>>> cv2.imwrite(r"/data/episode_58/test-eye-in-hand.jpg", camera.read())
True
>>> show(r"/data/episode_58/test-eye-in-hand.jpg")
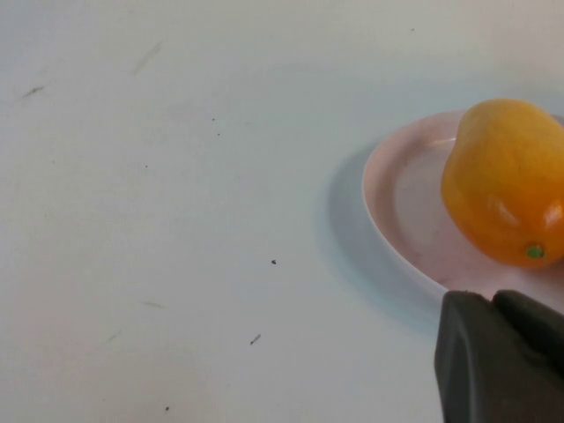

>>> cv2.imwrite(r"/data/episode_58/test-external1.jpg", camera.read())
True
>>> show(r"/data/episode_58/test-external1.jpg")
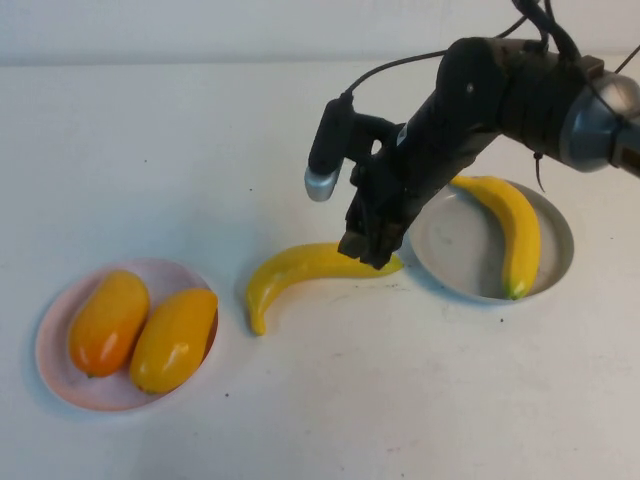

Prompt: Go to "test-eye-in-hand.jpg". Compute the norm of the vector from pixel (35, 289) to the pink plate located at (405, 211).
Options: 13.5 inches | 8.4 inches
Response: 8.4 inches

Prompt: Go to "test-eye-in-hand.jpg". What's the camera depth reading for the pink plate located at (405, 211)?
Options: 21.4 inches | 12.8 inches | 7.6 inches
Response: 12.8 inches

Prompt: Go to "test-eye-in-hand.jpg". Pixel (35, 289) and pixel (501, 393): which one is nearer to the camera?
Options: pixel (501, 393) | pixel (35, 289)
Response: pixel (501, 393)

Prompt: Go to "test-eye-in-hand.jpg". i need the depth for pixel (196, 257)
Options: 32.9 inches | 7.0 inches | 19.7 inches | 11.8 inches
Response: 11.8 inches

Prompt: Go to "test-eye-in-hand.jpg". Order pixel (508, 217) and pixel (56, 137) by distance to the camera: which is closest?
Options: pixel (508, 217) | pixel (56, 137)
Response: pixel (508, 217)

